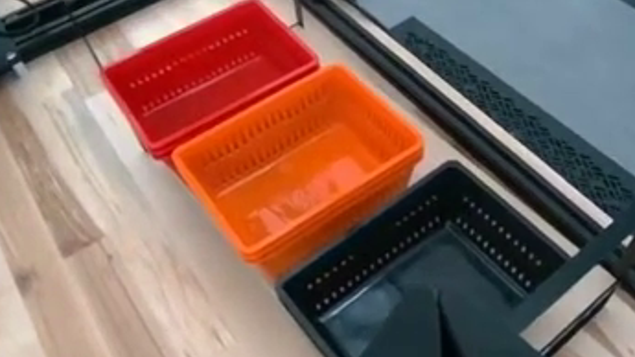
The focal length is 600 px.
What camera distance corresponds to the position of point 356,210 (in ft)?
1.384

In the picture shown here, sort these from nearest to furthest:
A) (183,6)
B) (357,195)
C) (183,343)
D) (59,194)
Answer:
(357,195), (183,343), (59,194), (183,6)

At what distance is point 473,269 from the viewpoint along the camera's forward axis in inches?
17.06

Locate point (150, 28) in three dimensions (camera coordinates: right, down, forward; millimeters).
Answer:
(-198, -178, 743)

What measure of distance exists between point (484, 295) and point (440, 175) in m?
0.093

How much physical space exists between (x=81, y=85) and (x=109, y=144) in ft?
0.344

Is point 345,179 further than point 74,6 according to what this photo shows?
No

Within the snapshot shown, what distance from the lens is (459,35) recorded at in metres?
1.955

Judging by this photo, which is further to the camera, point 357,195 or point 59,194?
point 59,194

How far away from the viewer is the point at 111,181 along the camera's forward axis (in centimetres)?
60.1

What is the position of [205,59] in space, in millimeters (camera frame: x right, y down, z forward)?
(-98, -104, 546)

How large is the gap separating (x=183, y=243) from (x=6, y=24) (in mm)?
400

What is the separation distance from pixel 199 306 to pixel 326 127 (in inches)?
7.33

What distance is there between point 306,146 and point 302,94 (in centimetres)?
5.6

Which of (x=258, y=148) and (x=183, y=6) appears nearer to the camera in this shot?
(x=258, y=148)

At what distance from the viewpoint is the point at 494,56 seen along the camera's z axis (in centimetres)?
187.3

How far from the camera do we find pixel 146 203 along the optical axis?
0.578m

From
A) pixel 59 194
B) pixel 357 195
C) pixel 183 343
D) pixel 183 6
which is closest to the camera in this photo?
pixel 357 195

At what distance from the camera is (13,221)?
0.584m

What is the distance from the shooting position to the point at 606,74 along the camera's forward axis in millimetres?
1766

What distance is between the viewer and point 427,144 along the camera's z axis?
0.574m

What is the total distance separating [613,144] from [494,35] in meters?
0.556

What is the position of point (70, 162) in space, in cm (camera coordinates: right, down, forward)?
(-24.6, -1.5, 62.2)
